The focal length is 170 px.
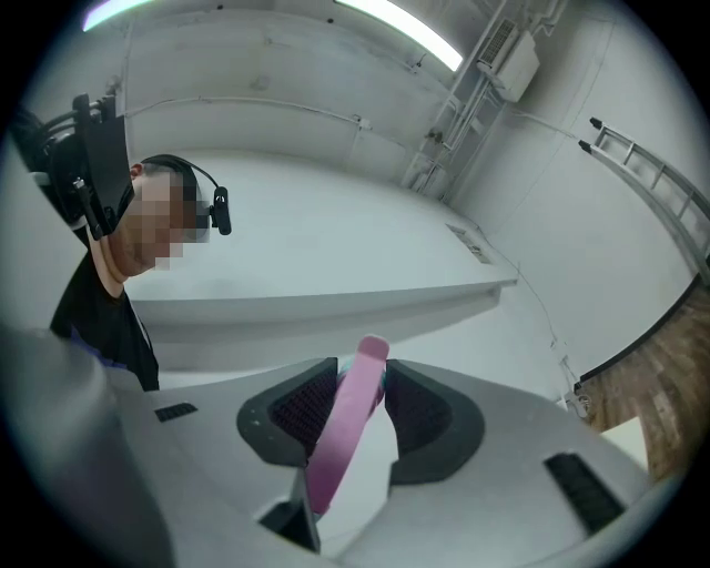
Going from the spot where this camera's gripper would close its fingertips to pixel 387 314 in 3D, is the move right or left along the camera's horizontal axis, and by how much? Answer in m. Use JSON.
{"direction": "right", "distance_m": 0.139}

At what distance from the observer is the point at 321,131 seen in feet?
4.237

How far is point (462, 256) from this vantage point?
113.9 cm

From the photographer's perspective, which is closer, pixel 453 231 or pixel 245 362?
pixel 245 362

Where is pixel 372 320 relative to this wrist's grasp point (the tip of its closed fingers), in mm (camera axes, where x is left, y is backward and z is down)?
(-64, -598, 121)

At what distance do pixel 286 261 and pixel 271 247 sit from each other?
8.4 centimetres

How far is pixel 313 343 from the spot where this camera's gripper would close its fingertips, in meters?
0.496

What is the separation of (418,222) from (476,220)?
1484 mm

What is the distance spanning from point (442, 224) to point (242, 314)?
1676 mm

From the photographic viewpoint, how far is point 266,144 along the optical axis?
1.213 meters

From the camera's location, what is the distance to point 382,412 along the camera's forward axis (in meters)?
0.466

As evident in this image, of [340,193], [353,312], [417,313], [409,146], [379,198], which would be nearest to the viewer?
[353,312]

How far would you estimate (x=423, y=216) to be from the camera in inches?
55.23

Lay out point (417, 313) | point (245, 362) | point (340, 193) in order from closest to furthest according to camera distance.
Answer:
1. point (245, 362)
2. point (417, 313)
3. point (340, 193)

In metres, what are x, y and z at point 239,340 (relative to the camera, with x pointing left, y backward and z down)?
(0.380, -0.453, 0.193)

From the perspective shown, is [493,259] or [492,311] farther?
[493,259]

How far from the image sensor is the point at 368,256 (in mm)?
705

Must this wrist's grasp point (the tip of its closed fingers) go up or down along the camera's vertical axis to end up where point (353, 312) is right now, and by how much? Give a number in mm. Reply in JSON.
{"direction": "down", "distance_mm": 82}

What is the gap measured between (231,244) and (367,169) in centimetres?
177.6

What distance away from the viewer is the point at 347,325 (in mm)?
645

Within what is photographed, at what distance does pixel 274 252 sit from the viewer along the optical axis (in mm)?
534

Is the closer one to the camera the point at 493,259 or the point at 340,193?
the point at 340,193

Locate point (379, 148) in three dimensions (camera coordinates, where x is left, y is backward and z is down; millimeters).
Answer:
(-231, -1573, -1441)

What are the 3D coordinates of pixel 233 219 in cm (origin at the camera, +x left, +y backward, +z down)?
(50.1, -56.4, -24.1)

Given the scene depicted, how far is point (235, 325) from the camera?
1.563 ft

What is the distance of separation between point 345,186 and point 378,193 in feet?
1.056

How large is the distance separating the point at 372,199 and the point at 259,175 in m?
0.805
